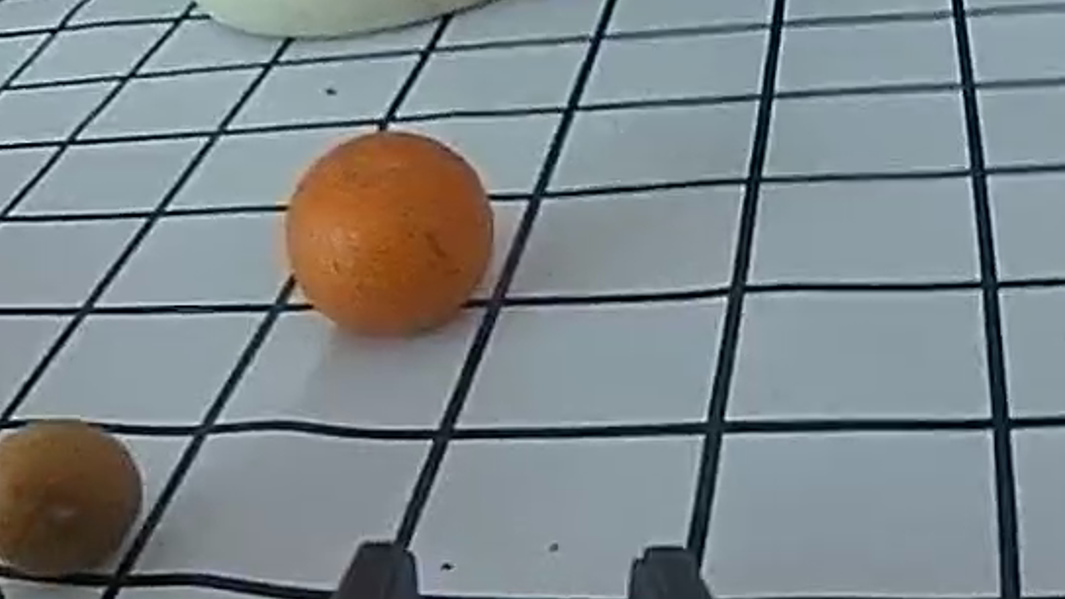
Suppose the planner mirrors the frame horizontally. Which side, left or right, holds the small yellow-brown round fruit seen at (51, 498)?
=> right
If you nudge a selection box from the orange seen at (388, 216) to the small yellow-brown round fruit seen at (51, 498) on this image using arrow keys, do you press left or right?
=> left
